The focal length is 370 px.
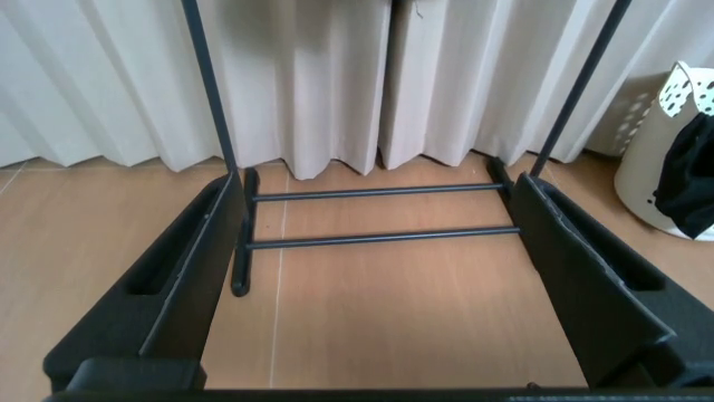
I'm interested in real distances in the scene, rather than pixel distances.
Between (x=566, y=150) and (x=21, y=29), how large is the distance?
1.464m

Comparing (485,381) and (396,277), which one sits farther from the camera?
(396,277)

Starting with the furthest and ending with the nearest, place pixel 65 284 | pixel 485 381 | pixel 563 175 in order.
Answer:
pixel 563 175
pixel 65 284
pixel 485 381

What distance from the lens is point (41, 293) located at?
85.4 centimetres

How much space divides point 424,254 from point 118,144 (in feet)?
2.974

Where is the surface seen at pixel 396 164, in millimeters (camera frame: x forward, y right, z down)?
(1124, 132, -118)

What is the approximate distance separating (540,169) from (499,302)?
0.351 metres

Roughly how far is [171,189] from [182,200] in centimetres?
6.6

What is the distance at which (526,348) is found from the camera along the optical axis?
792mm

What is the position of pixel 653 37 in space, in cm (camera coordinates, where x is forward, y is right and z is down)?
(94.8, 78.5, -43.4)

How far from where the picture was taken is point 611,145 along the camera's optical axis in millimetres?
1184

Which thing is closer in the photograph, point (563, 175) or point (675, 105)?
point (675, 105)

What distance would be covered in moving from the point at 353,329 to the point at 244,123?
0.617 meters

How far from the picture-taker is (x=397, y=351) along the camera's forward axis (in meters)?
0.783

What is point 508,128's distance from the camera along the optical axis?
1083mm

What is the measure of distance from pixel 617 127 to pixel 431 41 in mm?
708

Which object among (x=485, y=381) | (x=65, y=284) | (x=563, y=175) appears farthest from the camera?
(x=563, y=175)

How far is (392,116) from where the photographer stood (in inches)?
38.73

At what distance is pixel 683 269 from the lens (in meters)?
0.942

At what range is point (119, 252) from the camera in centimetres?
93.5

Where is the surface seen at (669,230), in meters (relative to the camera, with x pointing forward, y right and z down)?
(1.003, 0.877, 0.076)

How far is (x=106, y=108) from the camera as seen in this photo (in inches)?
37.55

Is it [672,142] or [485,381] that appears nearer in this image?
[485,381]
